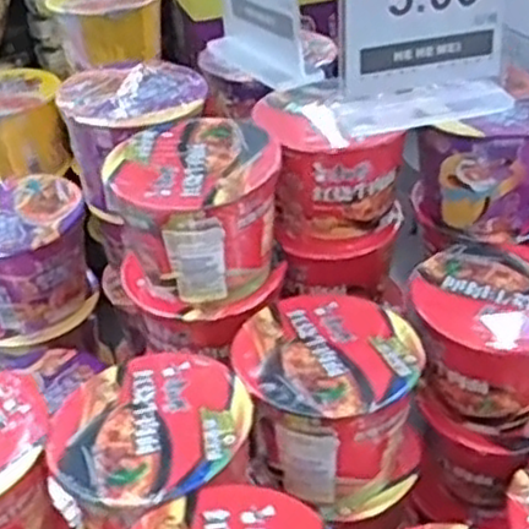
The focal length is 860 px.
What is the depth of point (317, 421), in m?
0.580
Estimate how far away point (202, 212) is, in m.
0.624
